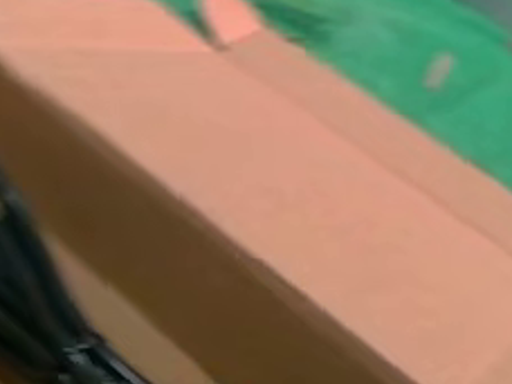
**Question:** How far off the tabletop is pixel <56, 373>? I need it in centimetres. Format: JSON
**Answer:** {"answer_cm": 2.2}

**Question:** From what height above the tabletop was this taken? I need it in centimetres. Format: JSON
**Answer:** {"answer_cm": 25.0}

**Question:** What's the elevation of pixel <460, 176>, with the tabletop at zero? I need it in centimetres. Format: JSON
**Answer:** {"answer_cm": 0.0}

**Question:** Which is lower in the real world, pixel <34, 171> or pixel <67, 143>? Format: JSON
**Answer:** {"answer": "pixel <34, 171>"}

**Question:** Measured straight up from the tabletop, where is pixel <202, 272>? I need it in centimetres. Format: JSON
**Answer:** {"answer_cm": 3.0}

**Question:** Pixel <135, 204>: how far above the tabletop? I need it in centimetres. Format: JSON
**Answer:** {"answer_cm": 3.4}

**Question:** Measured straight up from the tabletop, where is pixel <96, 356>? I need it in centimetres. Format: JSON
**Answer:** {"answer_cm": 2.8}

